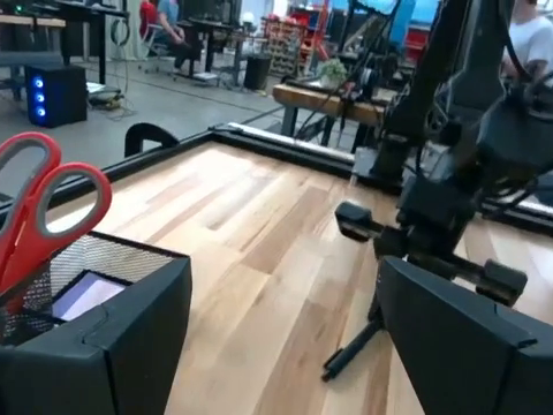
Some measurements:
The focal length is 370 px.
Q: nearer the camera? the spot at (227, 137) or the spot at (9, 25)
A: the spot at (227, 137)
Q: depth of the spot at (509, 172)
A: 0.330 metres
Q: Hey, which is nearer the camera, the spot at (318, 213) or the spot at (295, 40)?
A: the spot at (318, 213)
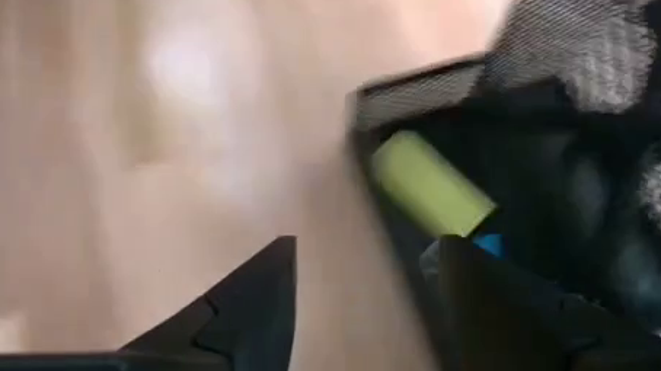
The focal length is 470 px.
Q: nearer the camera? the spot at (45, 284) or the spot at (556, 13)
A: the spot at (556, 13)
Q: depth of the spot at (434, 272)
A: 0.176 metres
Q: Hey, which is nearer the camera, the spot at (411, 25) or the spot at (364, 89)?
A: the spot at (364, 89)
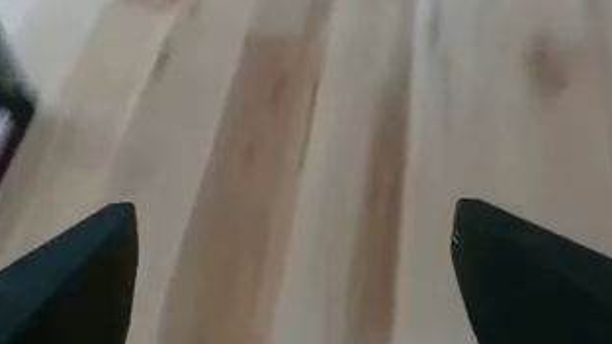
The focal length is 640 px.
Q: nearer the camera? the spot at (165, 141) or the spot at (194, 313)
A: the spot at (194, 313)
Q: depth of the spot at (262, 319)
A: 0.251 metres
Q: Hey, which is nearer the camera, the spot at (59, 184) or the spot at (116, 10)?
A: the spot at (59, 184)
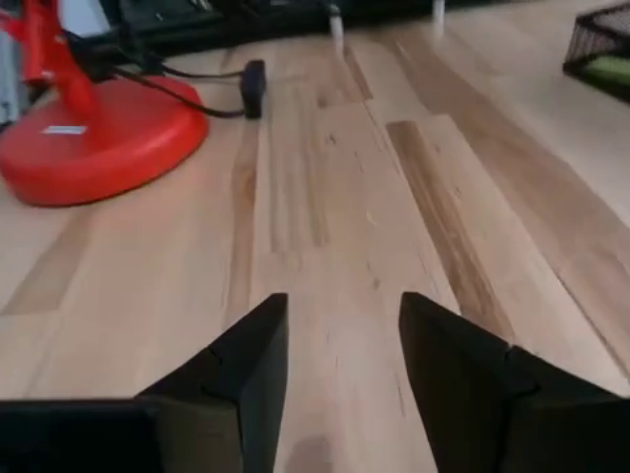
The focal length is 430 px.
Q: nearer the camera? the spot at (7, 367) or the spot at (373, 164)
A: the spot at (7, 367)
Q: depth of the spot at (127, 171)
A: 0.259 metres
Q: Hey, which is nearer the camera, the spot at (399, 385) or the spot at (146, 405)?
A: the spot at (146, 405)
